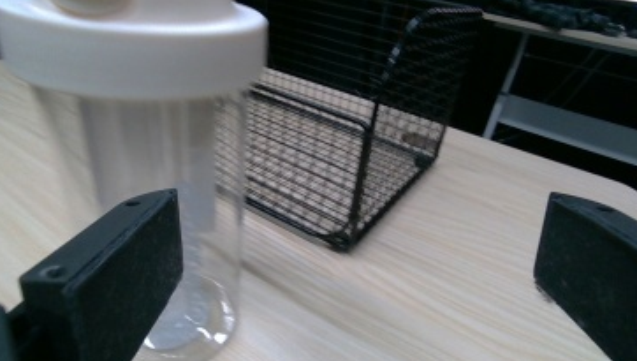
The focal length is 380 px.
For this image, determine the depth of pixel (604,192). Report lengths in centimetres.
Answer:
43.2 cm
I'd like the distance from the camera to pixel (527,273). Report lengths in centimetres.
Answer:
29.5 cm
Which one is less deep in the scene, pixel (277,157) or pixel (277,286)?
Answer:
Pixel (277,286)
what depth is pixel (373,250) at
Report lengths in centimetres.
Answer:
29.3 cm
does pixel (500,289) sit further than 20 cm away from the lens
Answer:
Yes
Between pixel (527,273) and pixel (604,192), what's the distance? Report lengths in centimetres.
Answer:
22.2 cm
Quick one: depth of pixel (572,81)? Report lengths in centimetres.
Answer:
170.6 cm
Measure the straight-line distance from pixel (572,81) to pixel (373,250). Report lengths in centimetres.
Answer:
186.3 cm
